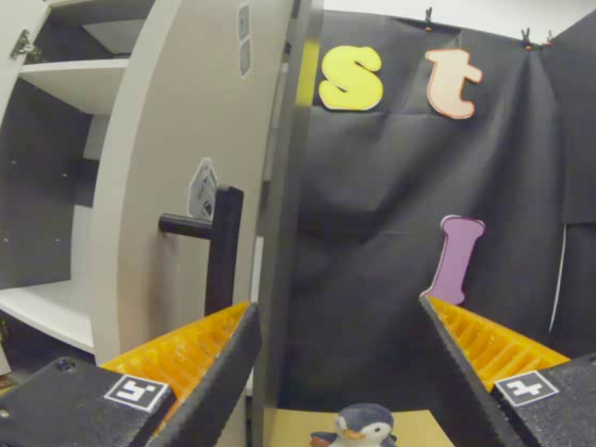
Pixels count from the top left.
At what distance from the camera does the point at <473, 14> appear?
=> Somewhere near 32.4 inches.
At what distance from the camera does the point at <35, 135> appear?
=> Somewhere near 19.6 inches.
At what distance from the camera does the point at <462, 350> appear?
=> Somewhere near 4.0 inches.
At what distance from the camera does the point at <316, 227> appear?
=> Somewhere near 34.5 inches.
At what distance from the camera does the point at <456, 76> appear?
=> Somewhere near 31.7 inches.
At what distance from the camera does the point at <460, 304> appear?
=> Somewhere near 32.7 inches.
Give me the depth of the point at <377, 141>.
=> About 33.3 inches from the camera.
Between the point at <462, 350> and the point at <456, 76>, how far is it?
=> About 37.8 inches, straight-line.
